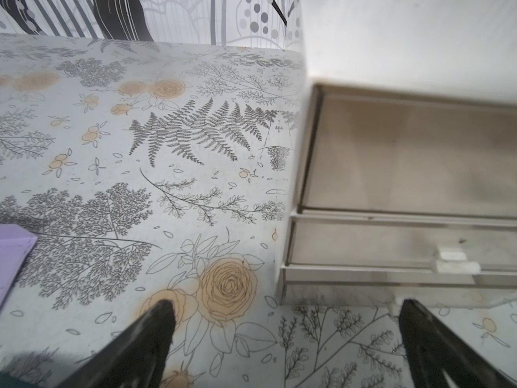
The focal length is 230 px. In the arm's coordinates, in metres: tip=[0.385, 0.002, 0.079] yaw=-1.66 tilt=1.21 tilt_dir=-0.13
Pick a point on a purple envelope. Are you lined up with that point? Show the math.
Purple envelope: at (13, 243)
Going straight down, the gripper lands at: (278, 344)
Error right in the picture ≈ -0.186 m
Error up in the picture ≈ 0.051 m
Picture right, in the arm's axes = (cos(yaw), sin(yaw)) = (cos(-1.66), sin(-1.66)) = (-0.089, -0.996)
Picture up, in the arm's axes = (-sin(yaw), cos(yaw)) = (0.996, -0.089)
Move = error right · picture right + error up · picture up = -0.186 · (-0.089, -0.996) + 0.051 · (0.996, -0.089) = (0.067, 0.181) m
New position = tip + move = (0.385, 0.002) + (0.067, 0.181) = (0.452, 0.183) m
Length of the move = √(0.067² + 0.181²) = 0.193 m
Lined up (within 0.02 m)? 0.193 ≥ 0.02, so no
